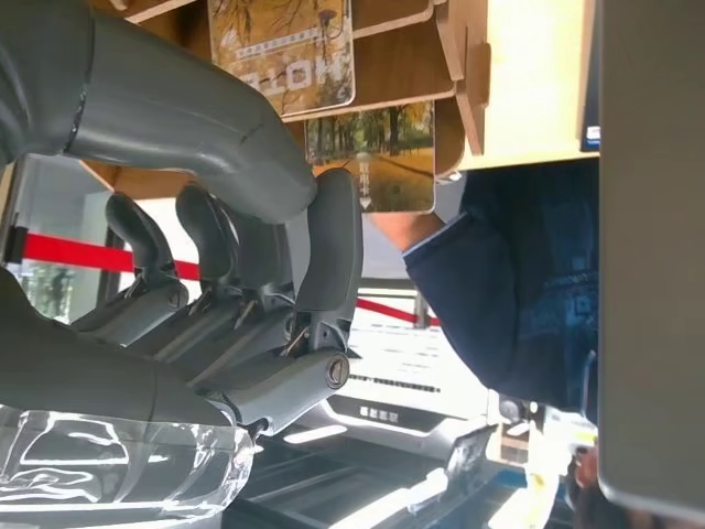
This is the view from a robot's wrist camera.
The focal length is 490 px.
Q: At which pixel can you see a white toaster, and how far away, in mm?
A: white toaster not found
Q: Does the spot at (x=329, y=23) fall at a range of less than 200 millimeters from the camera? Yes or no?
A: yes
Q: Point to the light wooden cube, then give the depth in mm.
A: not found
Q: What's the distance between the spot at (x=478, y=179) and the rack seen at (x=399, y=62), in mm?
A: 496 millimeters
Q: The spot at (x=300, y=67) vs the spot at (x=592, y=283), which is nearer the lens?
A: the spot at (x=300, y=67)
